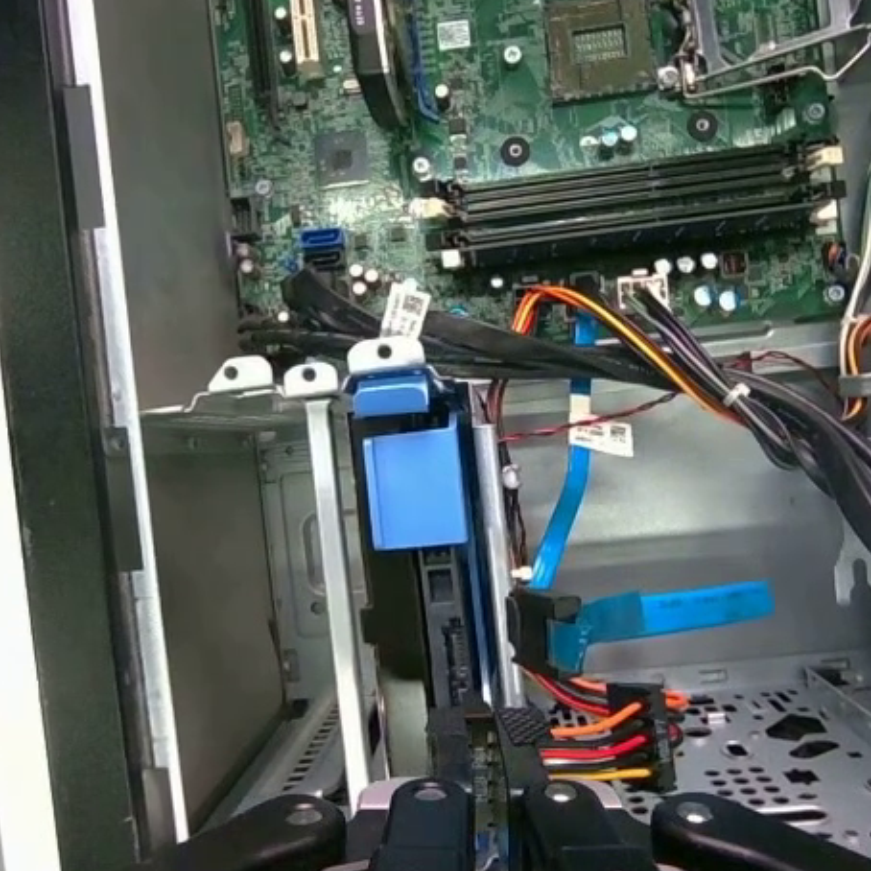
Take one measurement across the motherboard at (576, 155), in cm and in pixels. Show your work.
Real size ≈ 24.0 cm
Edges: (227, 155), (839, 155)
Apparent size = 839 − 227 = 612 px
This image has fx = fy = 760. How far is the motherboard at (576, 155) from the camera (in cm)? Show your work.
Depth = focal length × real size ÷ apparent size = 760 × 24.0 ÷ 612 = 29.8 cm
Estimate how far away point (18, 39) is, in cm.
16.2
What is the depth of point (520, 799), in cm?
11.5
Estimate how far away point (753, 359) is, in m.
0.307
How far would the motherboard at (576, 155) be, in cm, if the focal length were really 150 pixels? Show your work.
Depth = focal length × real size ÷ apparent size = 150 × 24.0 ÷ 612 = 5.9 cm
